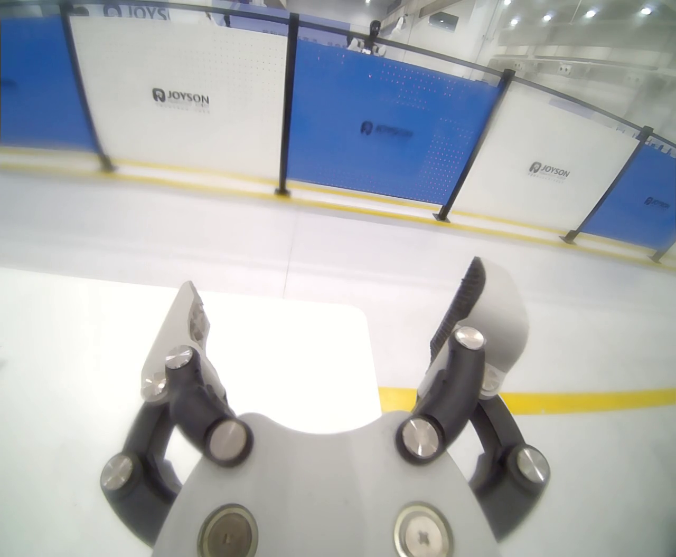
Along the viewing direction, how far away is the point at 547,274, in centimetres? 184
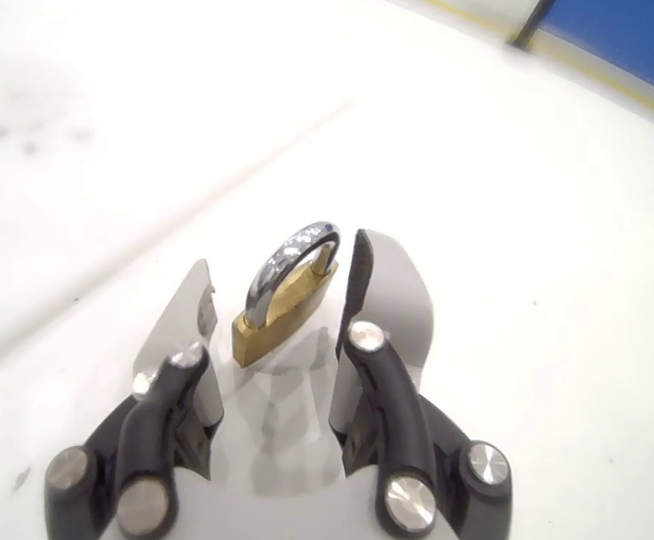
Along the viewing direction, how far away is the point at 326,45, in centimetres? 28
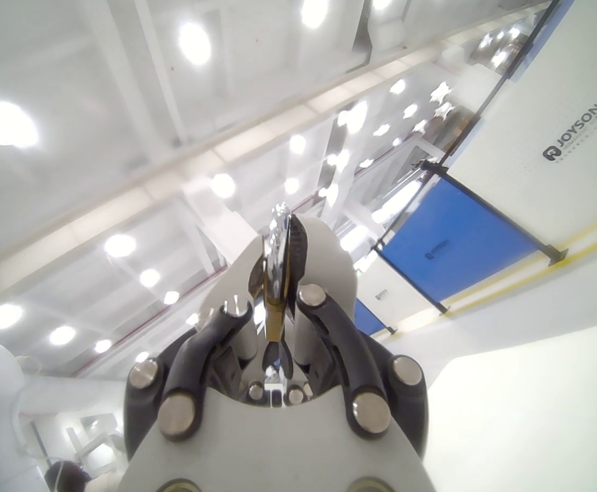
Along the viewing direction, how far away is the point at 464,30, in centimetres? 438
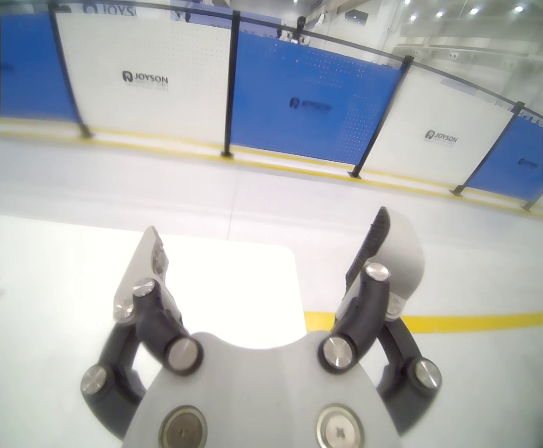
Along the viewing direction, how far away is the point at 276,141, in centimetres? 207
